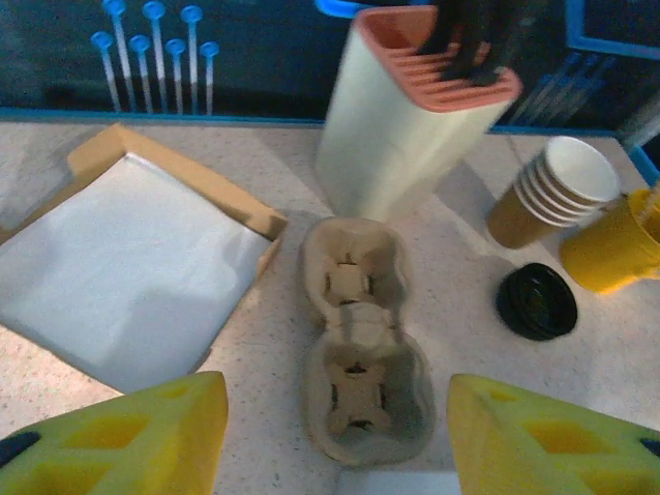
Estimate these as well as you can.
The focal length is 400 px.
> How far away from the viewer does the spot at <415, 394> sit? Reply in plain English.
Relative to the camera, the spot at <415, 394> sits at a depth of 33.1 cm.
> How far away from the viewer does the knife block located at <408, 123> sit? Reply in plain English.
Relative to the camera, the knife block located at <408, 123> sits at a depth of 34.0 cm.
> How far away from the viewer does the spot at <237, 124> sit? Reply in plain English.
Relative to the camera, the spot at <237, 124> sits at a depth of 53.0 cm.
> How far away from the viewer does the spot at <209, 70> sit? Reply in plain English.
Relative to the camera, the spot at <209, 70> sits at a depth of 48.1 cm.
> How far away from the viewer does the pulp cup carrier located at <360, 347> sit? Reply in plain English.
Relative to the camera, the pulp cup carrier located at <360, 347> sits at a depth of 34.2 cm.
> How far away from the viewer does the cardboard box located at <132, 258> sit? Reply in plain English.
Relative to the camera, the cardboard box located at <132, 258> sits at a depth of 39.6 cm.
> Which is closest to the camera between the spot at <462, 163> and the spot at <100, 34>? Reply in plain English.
For the spot at <462, 163> versus the spot at <100, 34>, closer to the camera is the spot at <100, 34>.
